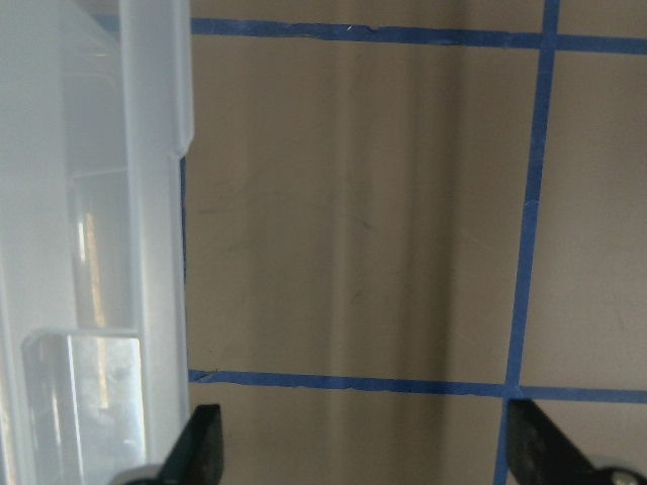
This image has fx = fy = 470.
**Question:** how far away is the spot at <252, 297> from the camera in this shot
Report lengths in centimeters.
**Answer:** 33.1 centimeters

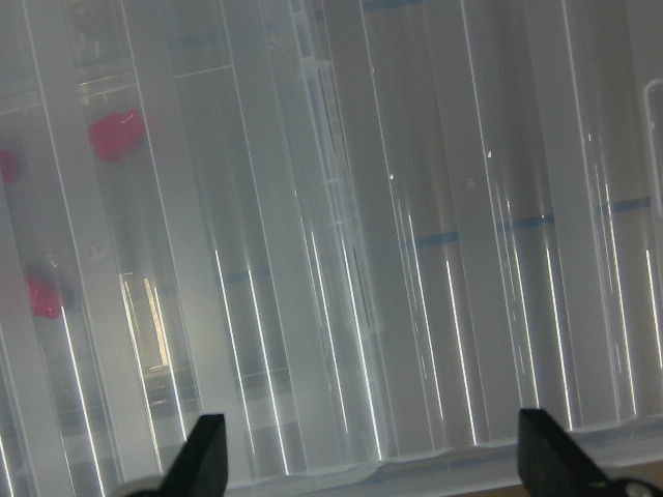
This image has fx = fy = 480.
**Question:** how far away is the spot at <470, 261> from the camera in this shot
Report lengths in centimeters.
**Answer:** 31.9 centimeters

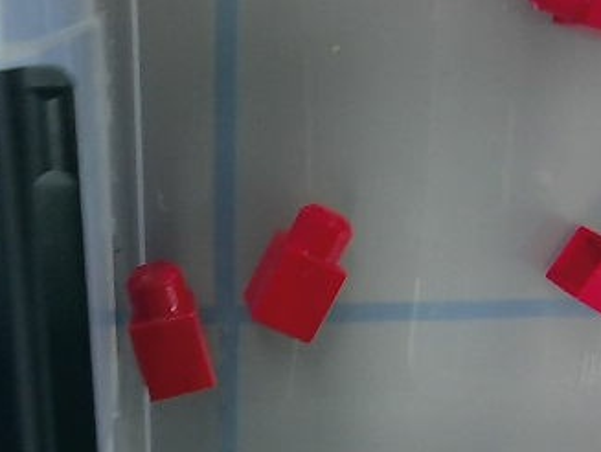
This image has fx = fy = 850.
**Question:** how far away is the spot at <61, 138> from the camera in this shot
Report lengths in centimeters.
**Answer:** 21.5 centimeters

